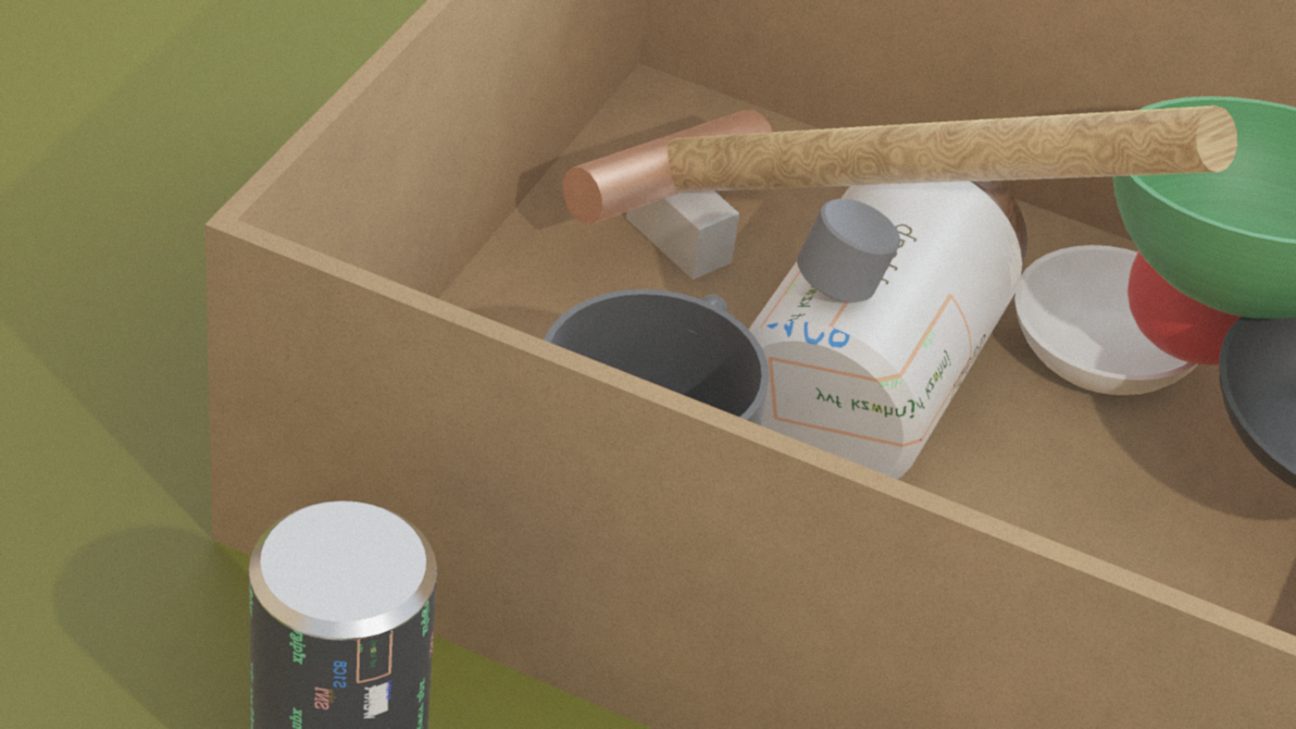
Q: Estimate depth: the surface at 739,426. Answer in centimeters. Leave out the unit.
A: 96.2
Q: How far would I have to move to get from the jar near 899,336 to the block near 691,229 in a straight line in centimeters? Leave out the unit.
A: 16.0
Q: Compute the depth of the hammer near 901,154 in camera coordinates. Answer in centimeters. Leave out the unit.
A: 113.8
Q: From this vantage point, how far off is the block near 691,229 in centimeters? Leave out the unit.
A: 125.9
Q: Can you tell how far the bowl near 1090,322 is from the camera in centimeters? Leave out the unit.
A: 127.3
Q: i need the depth for the jar near 899,336
Answer in centimeters. Leave out the unit.
A: 113.2
